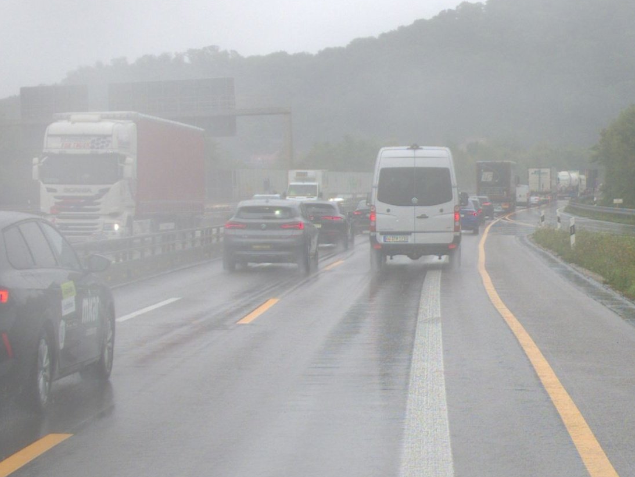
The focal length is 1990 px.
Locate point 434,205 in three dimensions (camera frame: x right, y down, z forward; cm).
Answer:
(246, -70, 4165)

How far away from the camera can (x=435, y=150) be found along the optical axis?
41.8m

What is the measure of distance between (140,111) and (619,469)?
165 feet

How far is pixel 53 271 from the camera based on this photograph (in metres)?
13.0

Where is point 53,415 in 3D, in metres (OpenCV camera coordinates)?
(-1.71, 1.14, 12.99)

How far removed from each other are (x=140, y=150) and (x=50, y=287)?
45.4 meters

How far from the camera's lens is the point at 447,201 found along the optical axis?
4165 centimetres

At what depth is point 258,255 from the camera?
4101 cm

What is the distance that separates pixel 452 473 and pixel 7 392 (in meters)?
3.24

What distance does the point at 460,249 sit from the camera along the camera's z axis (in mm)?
41581

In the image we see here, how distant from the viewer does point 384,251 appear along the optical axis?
1637 inches

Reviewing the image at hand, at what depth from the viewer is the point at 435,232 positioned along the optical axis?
1639 inches

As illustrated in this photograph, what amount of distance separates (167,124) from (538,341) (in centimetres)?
4057

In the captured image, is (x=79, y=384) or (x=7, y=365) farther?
(x=79, y=384)

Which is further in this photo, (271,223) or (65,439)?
(271,223)

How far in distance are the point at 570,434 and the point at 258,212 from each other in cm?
2748

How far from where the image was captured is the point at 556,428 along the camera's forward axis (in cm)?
1345

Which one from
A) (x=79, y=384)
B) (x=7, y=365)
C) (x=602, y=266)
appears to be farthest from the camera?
(x=602, y=266)

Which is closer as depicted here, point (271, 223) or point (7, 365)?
point (7, 365)

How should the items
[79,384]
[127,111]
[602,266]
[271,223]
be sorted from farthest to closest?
1. [127,111]
2. [602,266]
3. [271,223]
4. [79,384]

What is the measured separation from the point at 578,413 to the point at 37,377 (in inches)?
161

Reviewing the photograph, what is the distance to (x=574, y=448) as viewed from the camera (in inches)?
484

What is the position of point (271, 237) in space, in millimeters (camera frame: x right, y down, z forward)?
(-948, -13, 40635)
